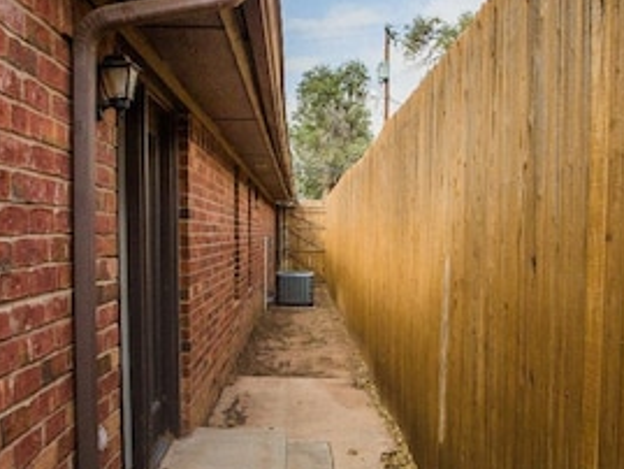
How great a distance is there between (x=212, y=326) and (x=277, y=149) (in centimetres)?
254

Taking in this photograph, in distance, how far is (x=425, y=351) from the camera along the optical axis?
449 centimetres

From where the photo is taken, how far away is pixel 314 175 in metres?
41.8

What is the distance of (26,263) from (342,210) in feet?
35.5

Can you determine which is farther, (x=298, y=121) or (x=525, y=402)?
(x=298, y=121)

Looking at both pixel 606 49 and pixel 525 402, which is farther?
pixel 525 402

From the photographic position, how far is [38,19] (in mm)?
2181

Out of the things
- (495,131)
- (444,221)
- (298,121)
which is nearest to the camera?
(495,131)

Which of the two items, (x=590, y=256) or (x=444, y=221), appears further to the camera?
(x=444, y=221)

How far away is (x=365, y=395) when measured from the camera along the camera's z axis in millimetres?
7054

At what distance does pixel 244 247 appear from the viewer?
967 cm

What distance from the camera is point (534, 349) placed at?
249 cm

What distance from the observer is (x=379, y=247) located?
6948mm

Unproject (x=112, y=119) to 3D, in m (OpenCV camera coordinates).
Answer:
(-0.86, -0.48, 2.99)

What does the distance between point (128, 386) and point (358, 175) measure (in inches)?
228

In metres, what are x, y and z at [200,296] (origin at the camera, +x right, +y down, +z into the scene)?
(-0.94, 0.54, 5.71)

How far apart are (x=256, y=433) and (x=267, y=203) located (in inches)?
461

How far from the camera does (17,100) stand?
2.02 m

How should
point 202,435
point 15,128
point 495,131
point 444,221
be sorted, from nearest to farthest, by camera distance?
1. point 15,128
2. point 495,131
3. point 444,221
4. point 202,435

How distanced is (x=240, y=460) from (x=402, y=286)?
1903 mm

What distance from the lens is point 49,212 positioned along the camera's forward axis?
2.23 metres

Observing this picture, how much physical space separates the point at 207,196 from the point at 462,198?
3.23 meters

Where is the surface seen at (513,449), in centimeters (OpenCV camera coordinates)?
(84, 89, 270)
